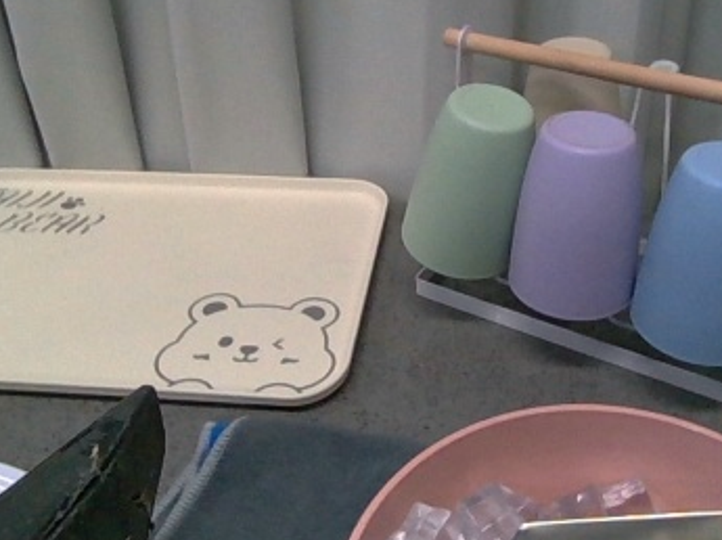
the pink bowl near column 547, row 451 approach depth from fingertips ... 19.0 cm
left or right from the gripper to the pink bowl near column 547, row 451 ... right
